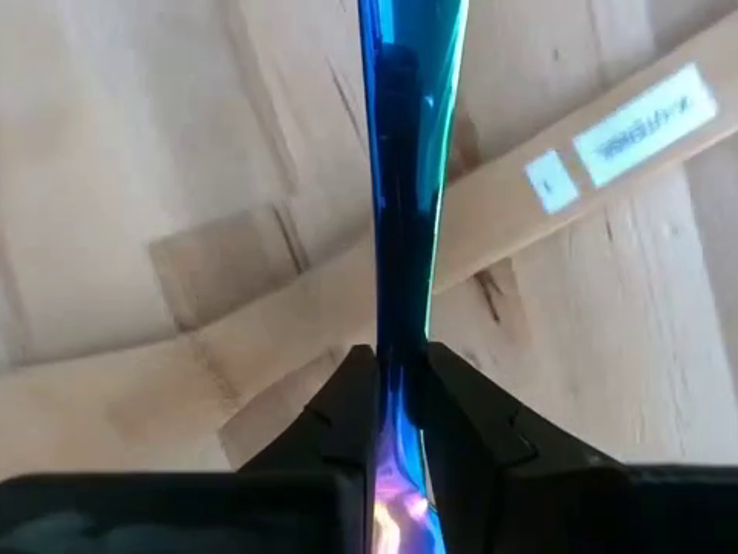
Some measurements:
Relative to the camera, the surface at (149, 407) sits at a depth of 144 mm.
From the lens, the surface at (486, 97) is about 123 mm away.
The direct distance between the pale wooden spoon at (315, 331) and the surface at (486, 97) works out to 75 mm.
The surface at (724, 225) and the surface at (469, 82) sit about 76 mm from each other.
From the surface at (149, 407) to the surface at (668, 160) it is 154 mm.
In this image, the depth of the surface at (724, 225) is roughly 129 mm.
